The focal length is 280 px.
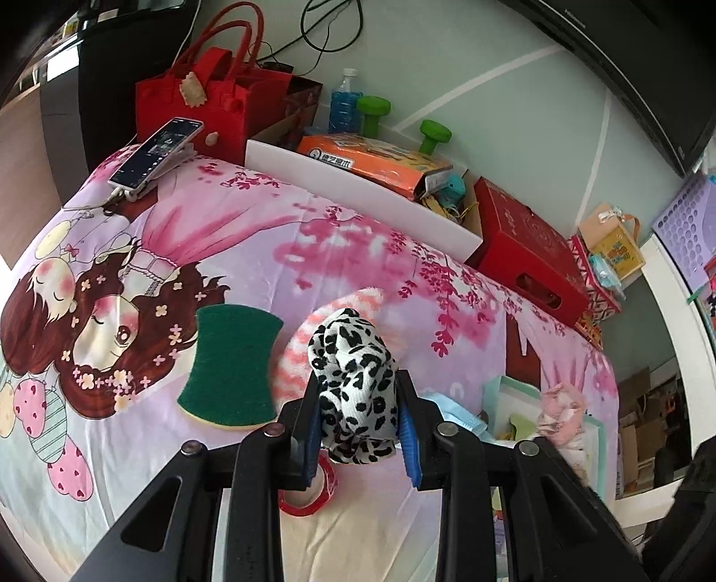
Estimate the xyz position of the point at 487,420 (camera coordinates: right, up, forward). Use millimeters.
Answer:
(141, -121, 256)

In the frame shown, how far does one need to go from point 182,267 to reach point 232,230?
7.6cm

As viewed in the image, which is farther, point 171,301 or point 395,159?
point 395,159

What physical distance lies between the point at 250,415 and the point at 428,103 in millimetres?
671

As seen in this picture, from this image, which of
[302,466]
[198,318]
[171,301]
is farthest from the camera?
[171,301]

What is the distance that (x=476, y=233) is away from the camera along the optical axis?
16.90 inches

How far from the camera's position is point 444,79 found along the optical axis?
1.411 ft

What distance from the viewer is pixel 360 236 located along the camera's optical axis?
1.165 ft

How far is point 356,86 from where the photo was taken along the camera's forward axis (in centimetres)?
47.8

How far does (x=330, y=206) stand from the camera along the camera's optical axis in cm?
37.5

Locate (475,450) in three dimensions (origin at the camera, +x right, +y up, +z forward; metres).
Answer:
(0.034, -0.041, 0.066)

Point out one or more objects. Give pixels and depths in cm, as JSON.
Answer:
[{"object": "bedsheet", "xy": [268, 250], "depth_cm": 29.3}]

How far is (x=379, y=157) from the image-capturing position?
377 millimetres

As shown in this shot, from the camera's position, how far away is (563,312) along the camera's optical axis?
50.7 cm

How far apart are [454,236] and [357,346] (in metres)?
0.361

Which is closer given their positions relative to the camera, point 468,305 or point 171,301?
point 171,301

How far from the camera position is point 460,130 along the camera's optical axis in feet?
1.702

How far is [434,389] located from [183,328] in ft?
0.842
